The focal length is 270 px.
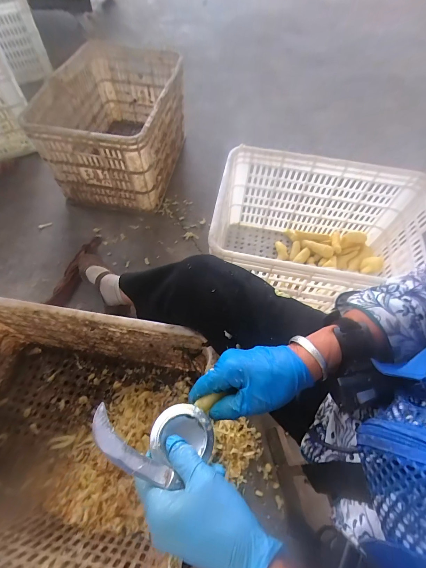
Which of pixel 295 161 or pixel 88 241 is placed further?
pixel 88 241

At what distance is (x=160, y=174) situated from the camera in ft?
3.033

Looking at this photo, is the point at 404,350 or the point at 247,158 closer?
the point at 404,350

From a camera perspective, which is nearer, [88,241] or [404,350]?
[404,350]

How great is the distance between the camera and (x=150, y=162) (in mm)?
820

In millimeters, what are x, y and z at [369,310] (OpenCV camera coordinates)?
(175, 30, 303)

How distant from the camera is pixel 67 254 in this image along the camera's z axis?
0.854 m

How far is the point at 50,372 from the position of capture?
67.2 cm

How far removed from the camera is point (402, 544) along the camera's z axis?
0.199m

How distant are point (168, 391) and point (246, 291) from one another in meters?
0.390

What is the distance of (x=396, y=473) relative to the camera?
20.7cm

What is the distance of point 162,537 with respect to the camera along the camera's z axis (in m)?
0.220

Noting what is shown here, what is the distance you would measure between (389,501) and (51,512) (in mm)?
611

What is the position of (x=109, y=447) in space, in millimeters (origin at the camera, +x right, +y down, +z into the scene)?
(-88, 139, 231)

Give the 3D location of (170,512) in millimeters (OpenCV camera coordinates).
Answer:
(-35, 185, 220)

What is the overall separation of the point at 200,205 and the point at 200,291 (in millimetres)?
622

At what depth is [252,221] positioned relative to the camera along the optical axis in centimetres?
91.3

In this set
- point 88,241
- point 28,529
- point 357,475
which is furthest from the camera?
point 88,241

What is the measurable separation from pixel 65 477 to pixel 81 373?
0.721ft

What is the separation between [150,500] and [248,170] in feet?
2.410

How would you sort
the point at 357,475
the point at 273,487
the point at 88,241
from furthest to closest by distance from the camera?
the point at 88,241
the point at 273,487
the point at 357,475

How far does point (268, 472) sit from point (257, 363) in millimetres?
453

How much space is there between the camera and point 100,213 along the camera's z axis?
95.5 centimetres
